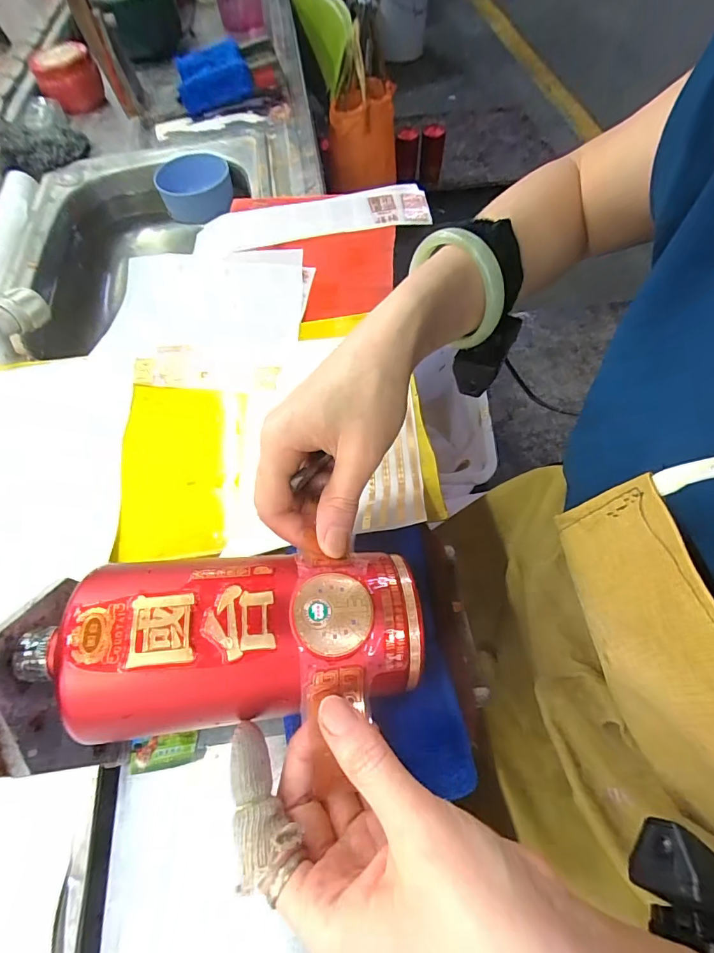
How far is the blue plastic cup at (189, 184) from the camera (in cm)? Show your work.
Edge pixels: (154, 184), (232, 184)
True span: about 12.2 cm
Span in pixels = 232 - 154 = 78 px
Focal length: about 440 px
Depth = focal length * true span / span in pixels = 440 * 12.2 / 78 = 68.8 cm
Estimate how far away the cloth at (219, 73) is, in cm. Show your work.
Edge pixels: (177, 96), (250, 71)
True span: about 12.7 cm
Span in pixels = sqrt((250 - 177)^2 + (96 - 71)^2) = 77 px
Depth = focal length * true span / span in pixels = 440 * 12.7 / 77 = 72.6 cm
